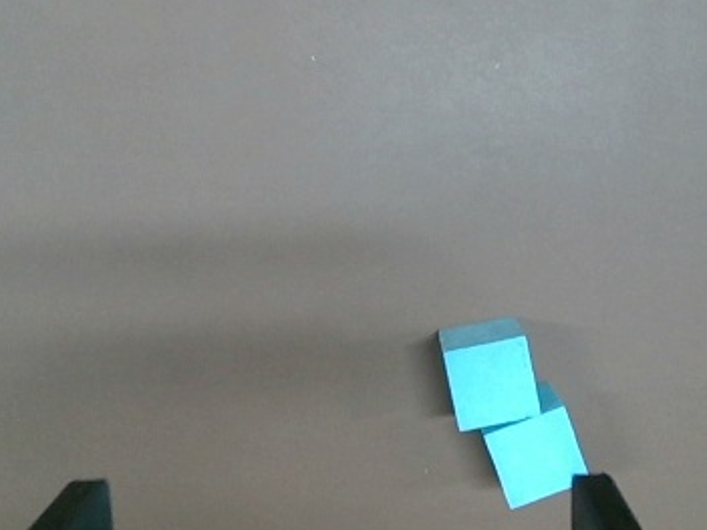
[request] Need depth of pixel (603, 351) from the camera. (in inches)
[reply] 23.5 in
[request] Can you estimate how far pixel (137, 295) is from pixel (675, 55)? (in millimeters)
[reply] 444 mm
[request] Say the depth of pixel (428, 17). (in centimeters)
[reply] 56.2 cm
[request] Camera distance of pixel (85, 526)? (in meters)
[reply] 0.142 m
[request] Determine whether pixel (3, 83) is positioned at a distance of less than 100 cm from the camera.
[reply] yes
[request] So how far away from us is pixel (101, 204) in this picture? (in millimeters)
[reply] 595 mm
